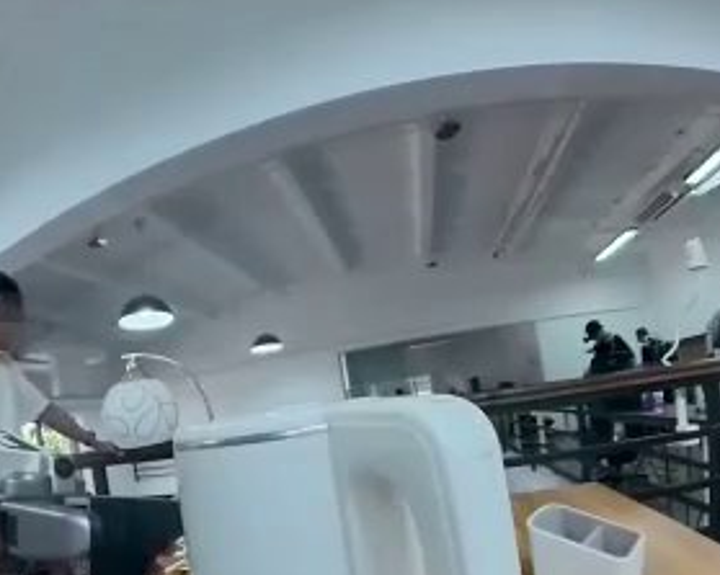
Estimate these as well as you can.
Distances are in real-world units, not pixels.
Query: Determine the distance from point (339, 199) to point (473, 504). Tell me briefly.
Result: ~16.8 feet
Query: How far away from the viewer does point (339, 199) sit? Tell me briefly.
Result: 16.7 feet, roughly.
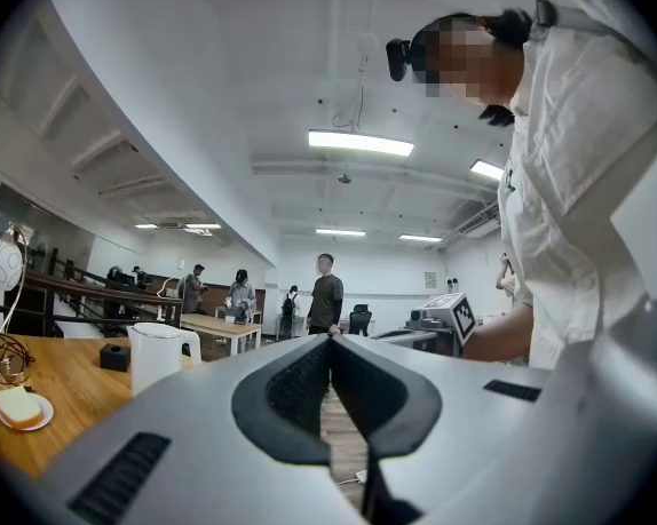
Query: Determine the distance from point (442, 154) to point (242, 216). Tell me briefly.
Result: ~12.3 feet
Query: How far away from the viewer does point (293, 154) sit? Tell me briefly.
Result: 9.0 feet, roughly.
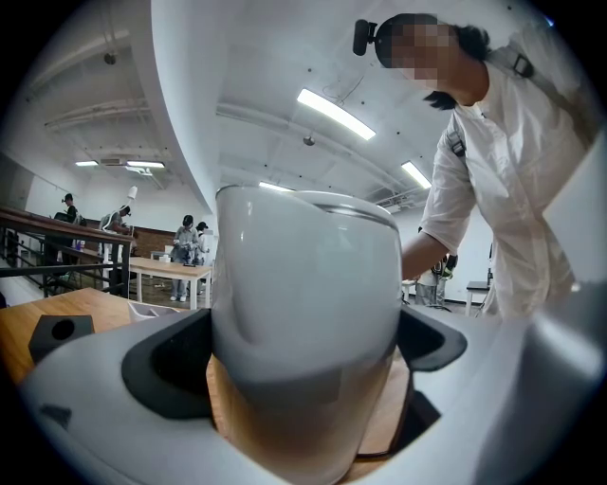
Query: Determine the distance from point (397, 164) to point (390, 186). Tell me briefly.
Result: ~2.4 feet
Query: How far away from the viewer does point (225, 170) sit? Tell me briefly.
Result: 12.1 feet, roughly.
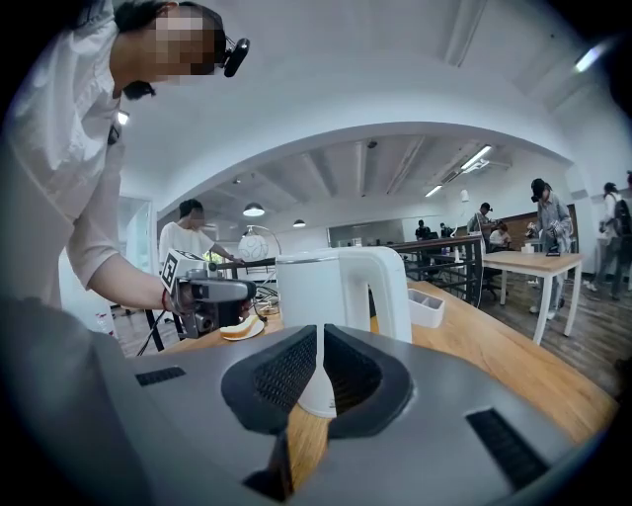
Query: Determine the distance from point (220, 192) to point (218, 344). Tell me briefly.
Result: ~17.5 feet
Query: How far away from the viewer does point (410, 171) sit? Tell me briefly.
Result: 14.2 feet, roughly.
